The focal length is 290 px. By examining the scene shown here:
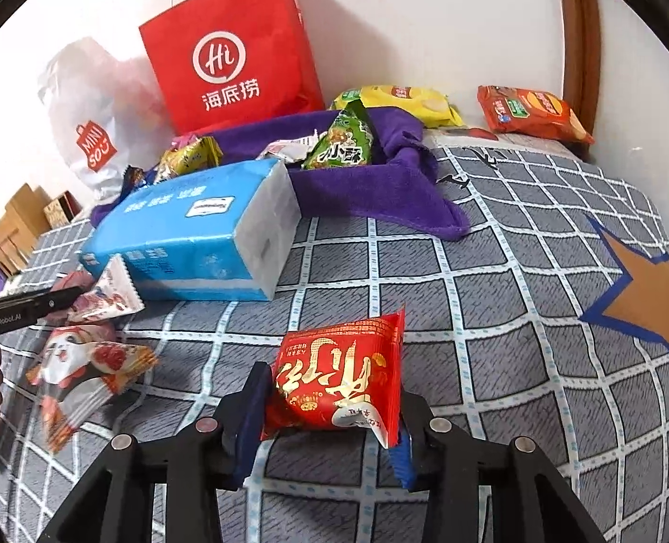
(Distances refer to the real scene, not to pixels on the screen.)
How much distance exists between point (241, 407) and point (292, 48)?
1.310 feet

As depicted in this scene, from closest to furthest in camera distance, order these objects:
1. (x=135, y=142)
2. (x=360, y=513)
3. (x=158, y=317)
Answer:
(x=360, y=513) < (x=158, y=317) < (x=135, y=142)

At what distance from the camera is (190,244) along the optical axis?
0.136 m

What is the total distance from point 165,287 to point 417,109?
0.363 m

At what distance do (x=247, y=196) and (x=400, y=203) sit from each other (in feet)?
0.335

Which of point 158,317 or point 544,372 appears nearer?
point 544,372

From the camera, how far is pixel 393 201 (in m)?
0.195

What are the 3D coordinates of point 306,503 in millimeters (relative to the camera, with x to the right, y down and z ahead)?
(-10, 85, 82)

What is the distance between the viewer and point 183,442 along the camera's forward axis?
6.1 cm

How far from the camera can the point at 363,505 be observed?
0.080m

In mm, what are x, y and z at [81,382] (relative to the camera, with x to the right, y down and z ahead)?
(-120, 50, 92)

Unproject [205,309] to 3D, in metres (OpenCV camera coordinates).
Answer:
(-0.080, 0.023, 0.169)

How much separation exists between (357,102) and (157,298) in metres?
0.229

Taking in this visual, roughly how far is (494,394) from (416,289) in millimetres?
71

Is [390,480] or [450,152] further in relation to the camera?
[450,152]

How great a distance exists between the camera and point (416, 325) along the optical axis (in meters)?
0.141

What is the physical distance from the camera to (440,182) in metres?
0.235

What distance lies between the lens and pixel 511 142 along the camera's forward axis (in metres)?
0.320

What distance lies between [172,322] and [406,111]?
1.121 ft

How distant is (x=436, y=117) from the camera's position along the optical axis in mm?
338

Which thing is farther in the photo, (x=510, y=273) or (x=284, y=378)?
(x=510, y=273)

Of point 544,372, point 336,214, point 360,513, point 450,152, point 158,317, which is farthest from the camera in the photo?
point 450,152

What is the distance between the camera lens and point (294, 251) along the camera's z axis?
0.651 feet
